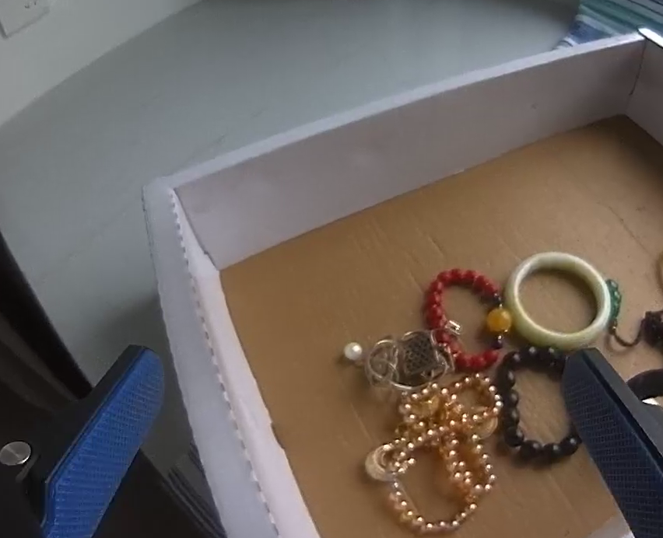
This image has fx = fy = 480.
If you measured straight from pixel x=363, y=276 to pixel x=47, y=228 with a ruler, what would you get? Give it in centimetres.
~33.4cm

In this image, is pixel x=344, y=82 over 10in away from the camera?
Yes

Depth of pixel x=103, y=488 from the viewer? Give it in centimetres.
~8.2cm

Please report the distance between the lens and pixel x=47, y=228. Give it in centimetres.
~43.8cm

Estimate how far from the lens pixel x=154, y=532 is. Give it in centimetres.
~84.8cm

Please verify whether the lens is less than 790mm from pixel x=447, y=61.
Yes

